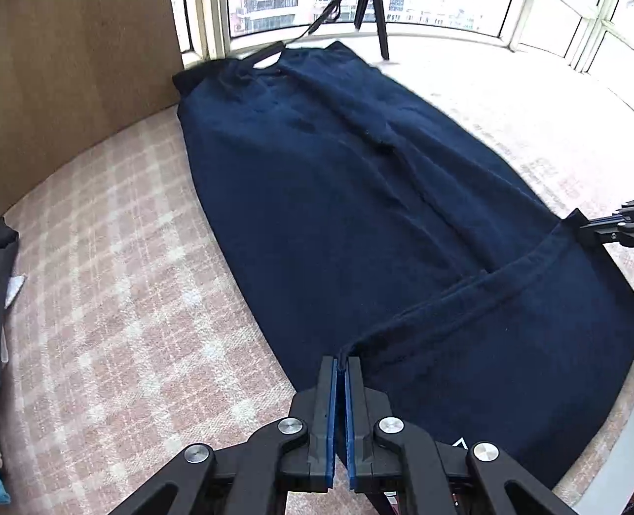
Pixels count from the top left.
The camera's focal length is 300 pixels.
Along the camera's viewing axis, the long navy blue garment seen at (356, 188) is 21.7 centimeters out.
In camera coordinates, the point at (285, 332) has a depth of 16.7 centimeters.
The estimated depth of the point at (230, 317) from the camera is 17.8 centimeters.
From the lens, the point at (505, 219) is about 21.4 centimeters away.
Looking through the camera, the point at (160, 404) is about 14.8 centimeters away.
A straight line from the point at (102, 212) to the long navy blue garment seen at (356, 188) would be 22.7 centimeters long.
